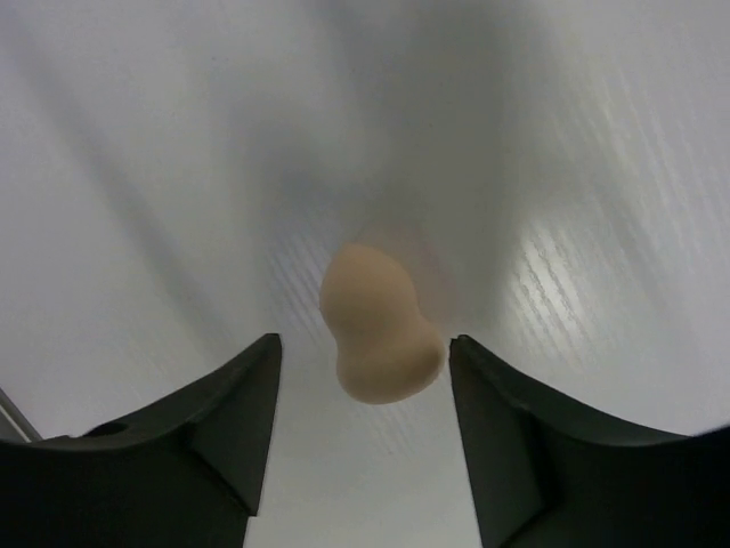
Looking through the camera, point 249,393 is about 0.111m away.
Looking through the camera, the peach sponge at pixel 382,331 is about 0.147m away.
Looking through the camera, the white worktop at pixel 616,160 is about 0.146m away.
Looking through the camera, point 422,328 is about 0.153m away.
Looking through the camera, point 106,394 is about 0.219m away.
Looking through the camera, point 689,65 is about 0.134m away.
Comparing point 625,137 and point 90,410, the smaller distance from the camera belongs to point 625,137.
